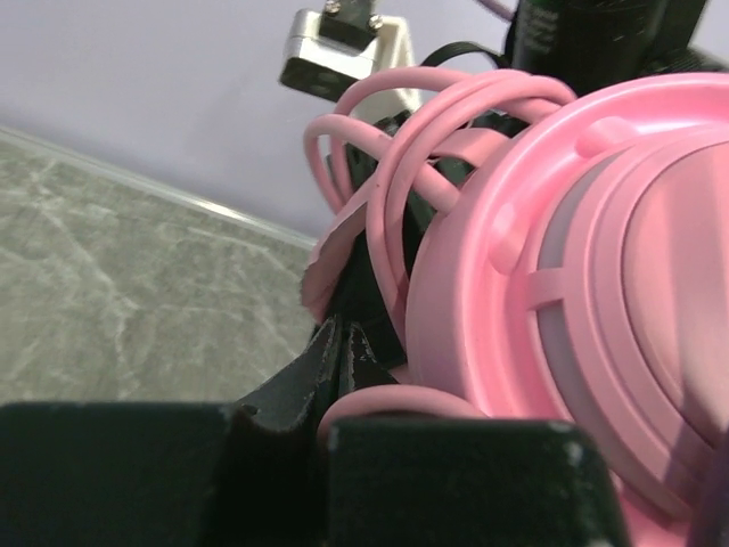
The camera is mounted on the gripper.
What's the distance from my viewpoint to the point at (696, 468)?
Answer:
8.2 centimetres.
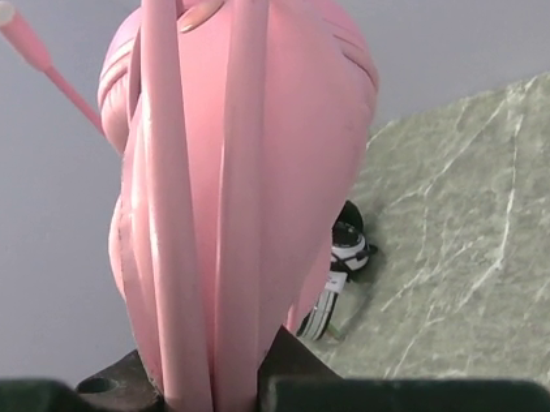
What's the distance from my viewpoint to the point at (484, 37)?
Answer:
66.0 centimetres.
